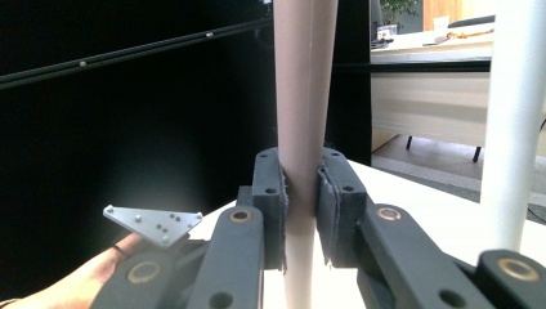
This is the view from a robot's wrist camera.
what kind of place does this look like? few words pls Indoor office or lab
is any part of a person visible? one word Yes
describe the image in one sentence A dark grey gripper has its jaws around a pale upright pole, with a second white pole to the right, a hand near a triangular metal plate at lower left, and a black panel and desk behind.
Depth check: which is nearer the camera, the rack pole at [514, 121] or the spot at pixel [483, 31]? the rack pole at [514, 121]
